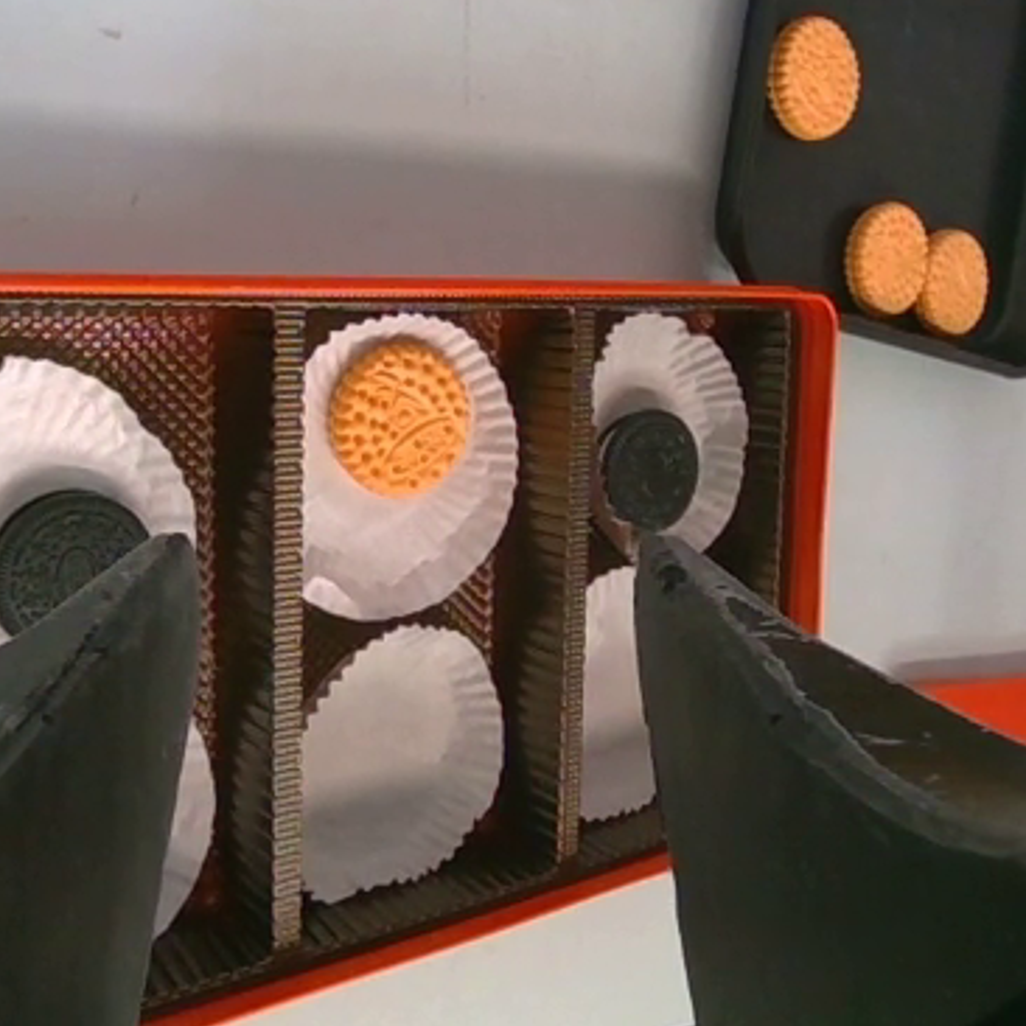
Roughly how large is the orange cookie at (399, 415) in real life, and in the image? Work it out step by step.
Real span ≈ 4.9 cm
Opposite edges: (399, 340), (399, 494)
Span in pixels = 494 − 340 = 154 px
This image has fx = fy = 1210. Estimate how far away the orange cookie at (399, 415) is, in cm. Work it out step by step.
Distance = focal length × real span ÷ span in pixels = 1210 × 4.9 ÷ 154 = 38.5 cm
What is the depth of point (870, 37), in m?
0.512
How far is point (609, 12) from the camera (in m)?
0.433
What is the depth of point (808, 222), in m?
0.502
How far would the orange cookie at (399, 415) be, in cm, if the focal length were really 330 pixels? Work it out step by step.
Distance = focal length × real span ÷ span in pixels = 330 × 4.9 ÷ 154 = 10.5 cm
